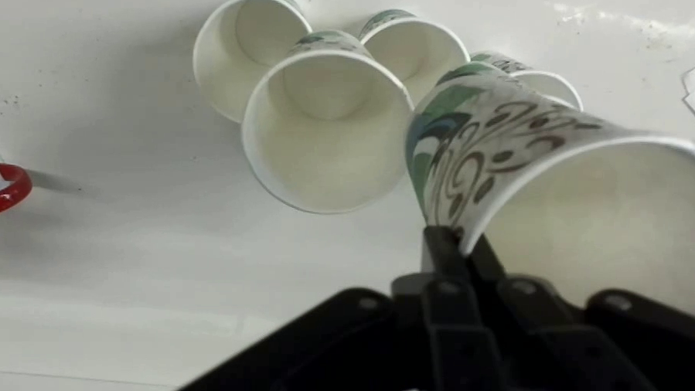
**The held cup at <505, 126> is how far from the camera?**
It's about 177 mm away.

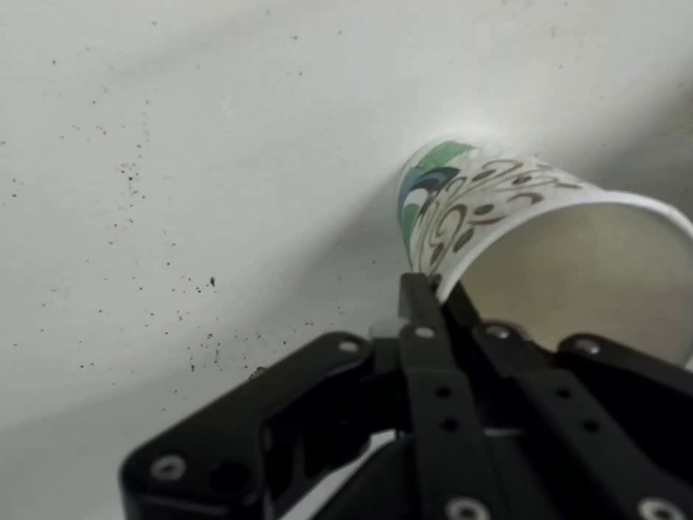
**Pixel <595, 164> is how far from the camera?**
It's about 252 mm away.

